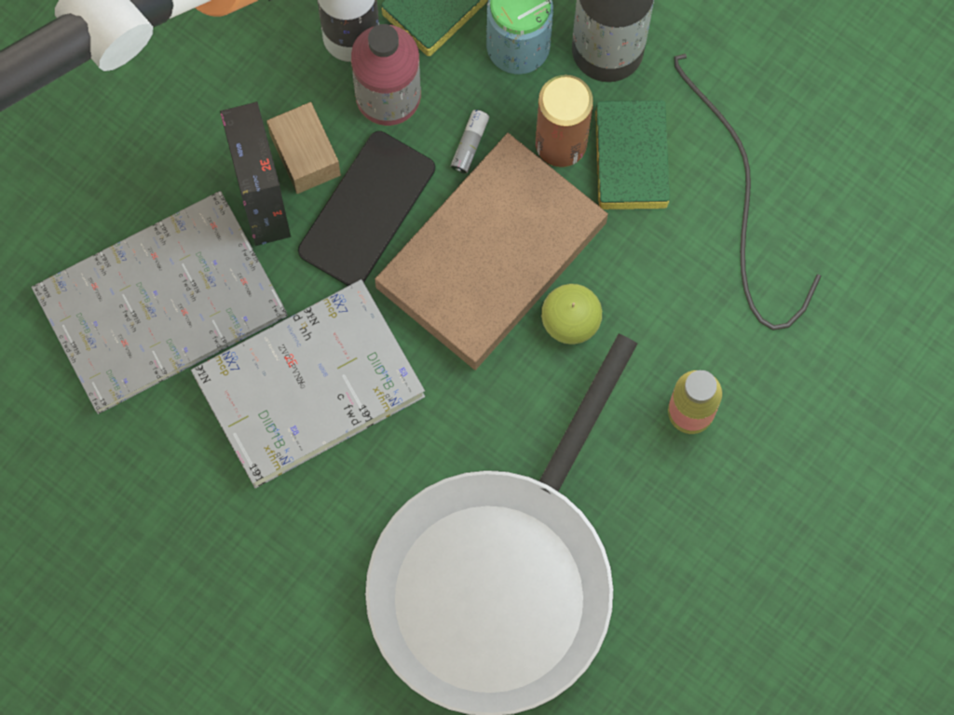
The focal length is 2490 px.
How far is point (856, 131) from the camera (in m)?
2.584
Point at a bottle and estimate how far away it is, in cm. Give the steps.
Position in the image: (386, 74)
Opposite edges: (353, 76), (419, 72)
Size in pixels = √((419 - 353)² + (76 - 72)²) = 66 px
True size ≈ 6.6 cm
Distance = focal length × true size / size in pixels = 2490 × 6.6 / 66 = 249.0 cm
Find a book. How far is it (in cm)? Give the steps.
Position in the image: (308, 384)
Opposite edges: (223, 428), (393, 337)
Size in pixels = √((393 - 223)² + (428 - 337)²) = 193 px
True size ≈ 19.3 cm
Distance = focal length × true size / size in pixels = 2490 × 19.3 / 193 = 249.0 cm
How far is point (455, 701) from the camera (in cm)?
240.1
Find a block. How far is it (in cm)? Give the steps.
Position in the image: (304, 147)
Opposite edges: (287, 112), (320, 183)
Size in pixels = √((320 - 287)² + (183 - 112)²) = 78 px
True size ≈ 8.0 cm
Distance = focal length × true size / size in pixels = 2490 × 8.0 / 78 = 255.4 cm
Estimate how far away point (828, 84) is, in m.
2.597
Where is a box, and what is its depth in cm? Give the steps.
Position in the image: (255, 173)
Opposite edges: (237, 178), (274, 169)
Size in pixels = √((274 - 237)² + (178 - 169)²) = 38 px
True size ≈ 3.6 cm
Distance = focal length × true size / size in pixels = 2490 × 3.6 / 38 = 235.9 cm
